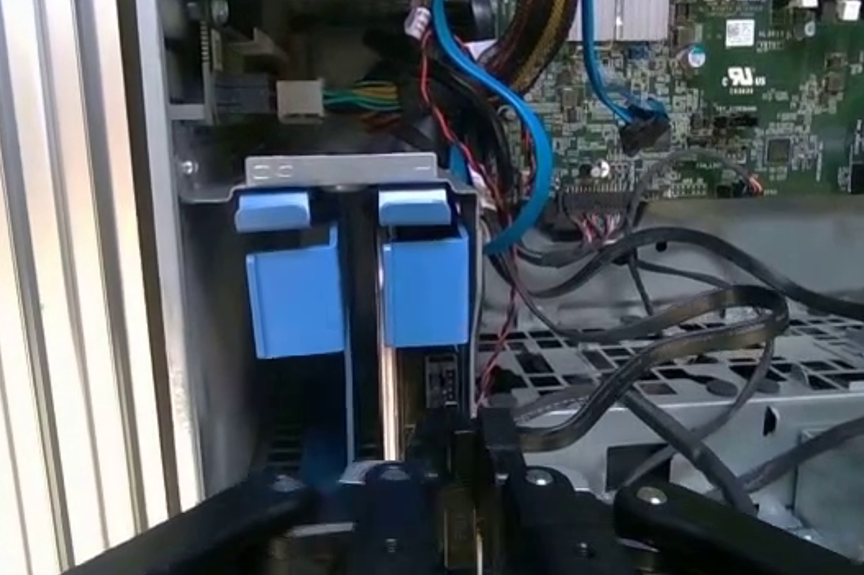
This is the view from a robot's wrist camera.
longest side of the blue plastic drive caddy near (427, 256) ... 3.9 cm
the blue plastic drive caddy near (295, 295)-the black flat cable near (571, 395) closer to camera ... the blue plastic drive caddy
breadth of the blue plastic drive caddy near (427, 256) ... 2.0 cm
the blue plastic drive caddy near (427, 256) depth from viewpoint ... 15.4 cm
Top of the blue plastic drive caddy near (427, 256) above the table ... 15.9 cm
